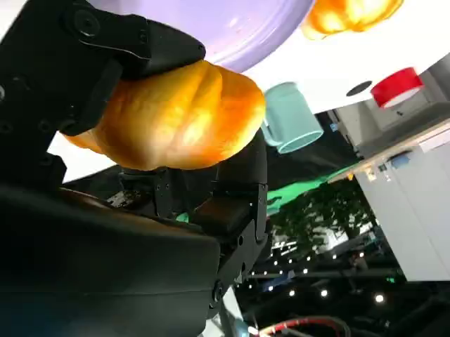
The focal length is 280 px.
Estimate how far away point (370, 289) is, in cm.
360.5
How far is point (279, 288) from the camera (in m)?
4.15
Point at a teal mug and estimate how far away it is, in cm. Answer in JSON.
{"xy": [290, 126], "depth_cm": 41.4}
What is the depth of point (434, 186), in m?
2.03
